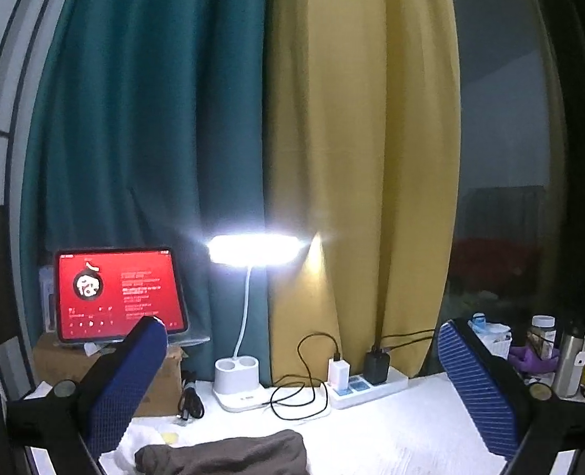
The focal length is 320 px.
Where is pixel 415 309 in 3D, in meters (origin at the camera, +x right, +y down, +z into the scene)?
(0.254, 0.150, 0.625)

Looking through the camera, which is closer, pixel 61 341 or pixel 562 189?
pixel 61 341

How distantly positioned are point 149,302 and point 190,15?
52.6cm

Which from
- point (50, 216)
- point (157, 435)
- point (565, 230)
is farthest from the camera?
point (565, 230)

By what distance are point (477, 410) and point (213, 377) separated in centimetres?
64.9

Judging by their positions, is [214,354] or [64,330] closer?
[64,330]

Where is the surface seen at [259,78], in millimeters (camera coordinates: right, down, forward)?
(-60, -278, 516)

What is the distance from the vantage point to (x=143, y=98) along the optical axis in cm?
53.5

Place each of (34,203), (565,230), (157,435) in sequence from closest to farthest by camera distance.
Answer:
(157,435) < (34,203) < (565,230)

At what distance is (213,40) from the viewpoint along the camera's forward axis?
49.2cm

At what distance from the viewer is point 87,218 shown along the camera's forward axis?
0.563m

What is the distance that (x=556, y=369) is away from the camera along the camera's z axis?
18.74 inches

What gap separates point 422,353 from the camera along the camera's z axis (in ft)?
2.143

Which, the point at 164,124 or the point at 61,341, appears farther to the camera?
the point at 164,124

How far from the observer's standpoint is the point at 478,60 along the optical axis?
0.948 m

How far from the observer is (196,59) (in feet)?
1.622

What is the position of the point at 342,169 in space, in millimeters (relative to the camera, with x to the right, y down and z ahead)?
(90, -122, 564)

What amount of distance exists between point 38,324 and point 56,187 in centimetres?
27.1

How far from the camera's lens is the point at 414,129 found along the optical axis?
56.6 cm

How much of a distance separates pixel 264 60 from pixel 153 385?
24.87 inches

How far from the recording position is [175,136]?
1.704ft

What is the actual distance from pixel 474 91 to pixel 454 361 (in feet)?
4.020

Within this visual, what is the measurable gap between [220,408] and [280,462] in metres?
0.198
